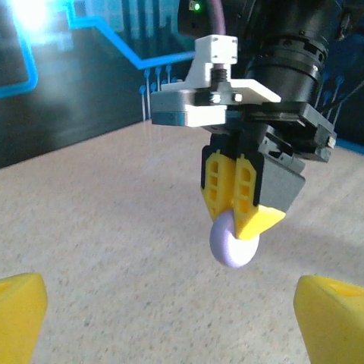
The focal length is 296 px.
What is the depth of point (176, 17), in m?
0.749
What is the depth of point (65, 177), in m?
0.584
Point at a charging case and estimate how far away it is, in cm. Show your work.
Location: (233, 243)
Edges: (212, 224), (250, 259)
Size in pixels = sqrt((250 - 212)^2 + (259 - 224)^2) = 52 px
Real size: about 4.4 cm
Distance = focal length * real size / size in pixels = 296 * 4.4 / 52 = 25.0 cm
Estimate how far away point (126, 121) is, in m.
0.778
